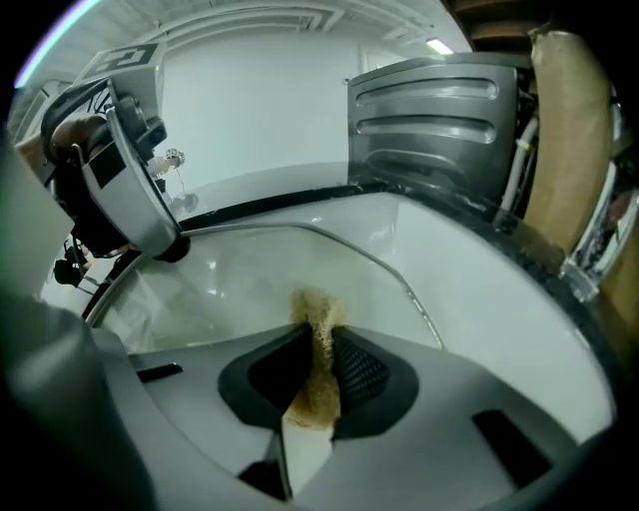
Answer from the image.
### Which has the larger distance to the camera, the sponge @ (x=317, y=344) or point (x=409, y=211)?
point (x=409, y=211)

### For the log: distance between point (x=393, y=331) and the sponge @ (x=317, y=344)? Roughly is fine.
108mm

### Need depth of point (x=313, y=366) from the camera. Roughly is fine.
98mm

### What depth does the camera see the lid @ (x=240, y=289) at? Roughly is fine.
145mm

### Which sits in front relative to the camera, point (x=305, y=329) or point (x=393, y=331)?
point (x=305, y=329)

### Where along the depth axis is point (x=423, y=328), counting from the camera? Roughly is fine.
150mm

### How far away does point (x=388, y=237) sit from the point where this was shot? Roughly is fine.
193mm

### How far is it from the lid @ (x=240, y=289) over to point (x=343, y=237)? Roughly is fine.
130mm

